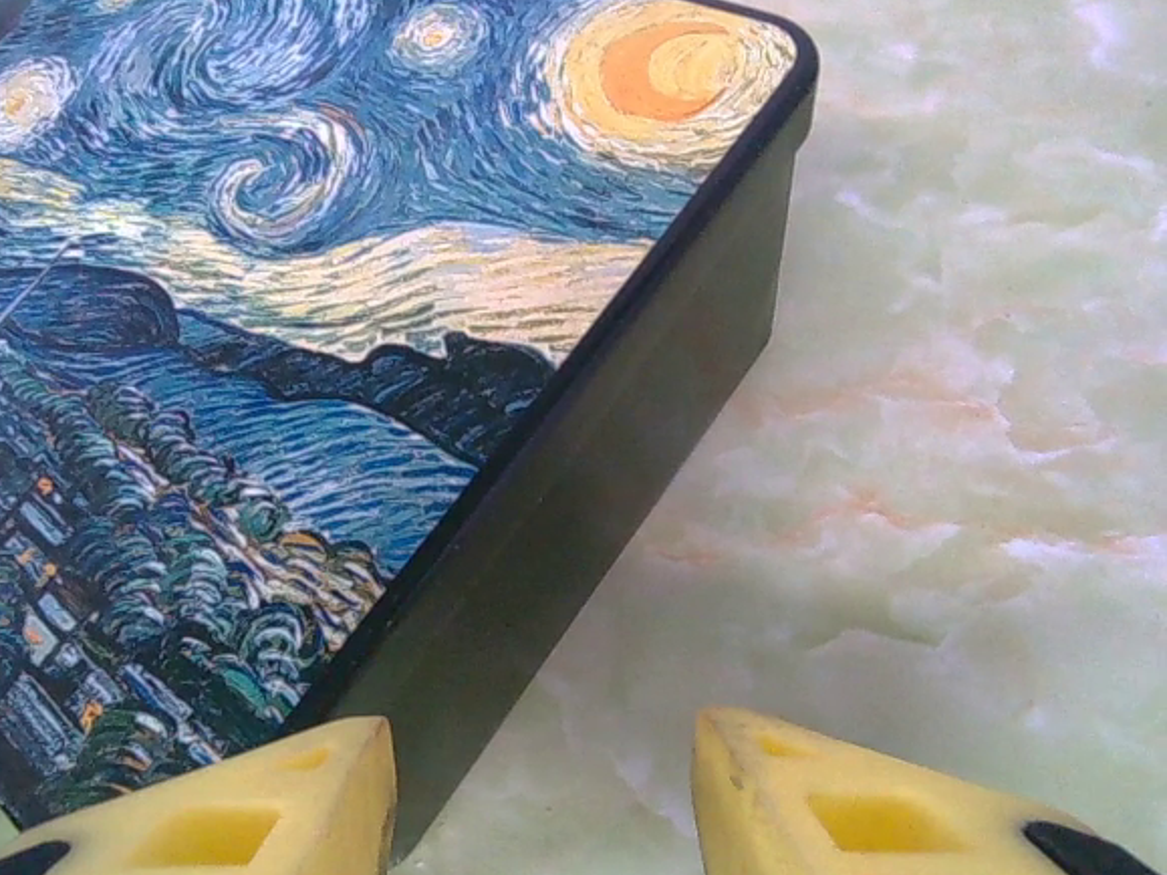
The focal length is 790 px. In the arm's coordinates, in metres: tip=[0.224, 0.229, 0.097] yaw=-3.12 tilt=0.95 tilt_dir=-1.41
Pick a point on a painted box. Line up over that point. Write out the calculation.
Painted box: pixel (323, 291)
Going straight down, the gripper lands at: (628, 805)
Error right in the picture ≈ -0.036 m
Error up in the picture ≈ 0.078 m
Picture right, in the arm's axes = (cos(yaw), sin(yaw)) = (cos(-3.12), sin(-3.12)) = (-1.000, -0.022)
Picture up, in the arm's axes = (-sin(yaw), cos(yaw)) = (0.022, -1.000)
Move = error right × picture right + error up × picture up = -0.036 × (-1.000, -0.022) + 0.078 × (0.022, -1.000) = (0.038, -0.077) m
Target = tip + move = (0.224, 0.229) + (0.038, -0.077) = (0.262, 0.152) m
Length of the move = √(0.038² + (-0.077)²) = 0.086 m
Lined up already (within 0.02 m)? 0.086 ≥ 0.02, so no
